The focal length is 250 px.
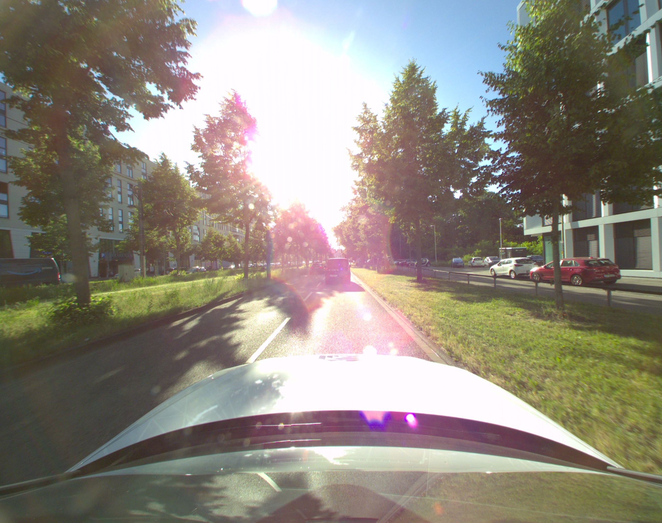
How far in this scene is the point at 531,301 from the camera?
305 inches

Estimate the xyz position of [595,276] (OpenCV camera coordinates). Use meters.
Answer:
(13.06, 0.83, 12.43)

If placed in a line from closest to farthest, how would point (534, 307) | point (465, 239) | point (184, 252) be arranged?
point (534, 307) → point (184, 252) → point (465, 239)

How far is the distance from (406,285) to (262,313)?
359 inches

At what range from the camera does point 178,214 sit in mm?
26181

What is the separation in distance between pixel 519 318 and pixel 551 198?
268 centimetres

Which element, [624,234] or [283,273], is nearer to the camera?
[624,234]

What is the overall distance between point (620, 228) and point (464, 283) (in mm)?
10433

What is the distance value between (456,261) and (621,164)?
116ft

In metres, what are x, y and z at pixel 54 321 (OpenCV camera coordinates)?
(-6.03, 1.29, 5.31)

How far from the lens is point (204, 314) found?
756 centimetres

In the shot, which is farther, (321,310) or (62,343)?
(321,310)

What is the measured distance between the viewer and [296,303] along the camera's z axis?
920 centimetres

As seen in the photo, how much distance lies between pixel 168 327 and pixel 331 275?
429 inches

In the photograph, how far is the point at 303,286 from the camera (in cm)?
1596

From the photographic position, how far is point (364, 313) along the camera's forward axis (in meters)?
7.30

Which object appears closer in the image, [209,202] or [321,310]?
[321,310]

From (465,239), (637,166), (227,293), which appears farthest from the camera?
(465,239)

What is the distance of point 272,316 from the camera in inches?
281

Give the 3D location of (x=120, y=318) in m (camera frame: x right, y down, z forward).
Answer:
(-5.02, 1.34, 5.78)

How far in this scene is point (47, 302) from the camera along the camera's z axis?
1085 cm

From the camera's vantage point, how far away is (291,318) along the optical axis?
6815mm

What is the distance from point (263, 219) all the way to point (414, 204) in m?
9.64
